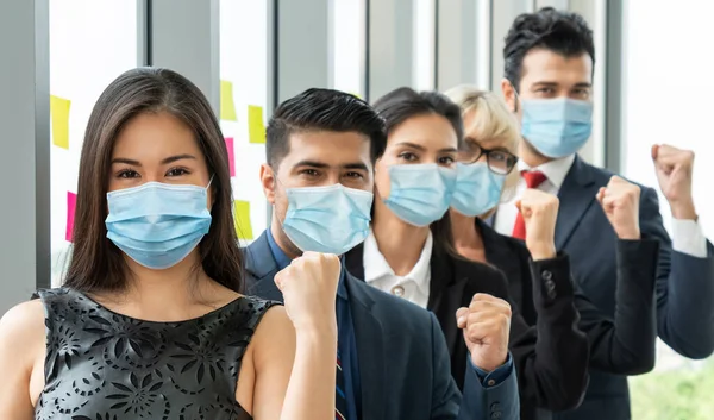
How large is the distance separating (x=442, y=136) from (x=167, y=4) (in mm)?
799

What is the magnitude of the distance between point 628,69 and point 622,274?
104 inches

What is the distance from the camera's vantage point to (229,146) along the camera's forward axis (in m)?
3.36

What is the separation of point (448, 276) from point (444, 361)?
0.45 meters

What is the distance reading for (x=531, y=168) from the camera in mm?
3789

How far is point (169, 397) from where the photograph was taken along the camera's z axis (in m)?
2.02

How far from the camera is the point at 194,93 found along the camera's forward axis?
2.19m

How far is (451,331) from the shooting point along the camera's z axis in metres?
3.00

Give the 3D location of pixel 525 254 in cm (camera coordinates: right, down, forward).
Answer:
(49, 13, 342)

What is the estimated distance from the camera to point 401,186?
3090mm

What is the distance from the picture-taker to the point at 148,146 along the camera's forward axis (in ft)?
6.86

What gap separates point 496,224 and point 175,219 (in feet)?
5.87

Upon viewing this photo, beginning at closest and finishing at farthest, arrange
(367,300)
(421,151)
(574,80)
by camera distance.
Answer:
(367,300) < (421,151) < (574,80)

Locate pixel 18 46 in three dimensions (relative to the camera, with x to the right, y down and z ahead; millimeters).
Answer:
(-713, -343, 2484)

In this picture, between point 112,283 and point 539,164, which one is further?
point 539,164

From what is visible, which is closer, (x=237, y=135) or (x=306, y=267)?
(x=306, y=267)

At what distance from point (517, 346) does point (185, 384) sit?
4.52 ft

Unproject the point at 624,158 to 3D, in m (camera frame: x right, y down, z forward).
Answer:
(1.31, -0.25, 5.79)

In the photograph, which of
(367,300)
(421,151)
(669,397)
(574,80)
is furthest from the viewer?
(669,397)

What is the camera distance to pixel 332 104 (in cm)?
267

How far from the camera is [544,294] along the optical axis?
10.5ft

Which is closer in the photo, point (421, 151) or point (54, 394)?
point (54, 394)

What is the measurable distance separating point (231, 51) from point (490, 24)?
2.14m
